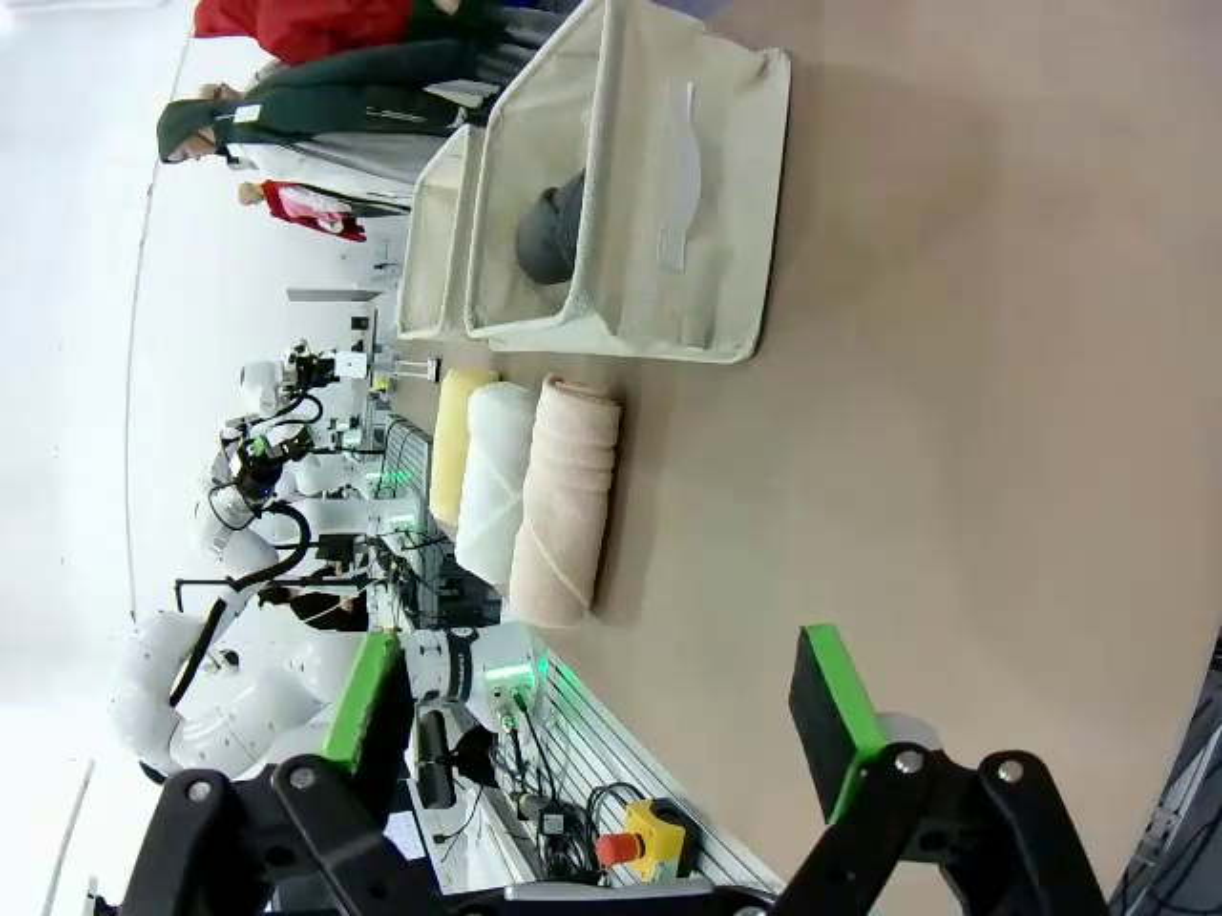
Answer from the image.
How long is the pink towel at (558, 544), measured along its longest visible side?
Answer: 20.6 cm.
What's the pink towel at (558, 544)'s width?
Answer: 7.2 cm.
Of the pink towel at (558, 544) and the white towel at (499, 409), which has the smaller depth?
Answer: The pink towel.
Give me the direct distance from the pink towel at (558, 544) to the white towel at (499, 409).
Answer: 19.4 cm.
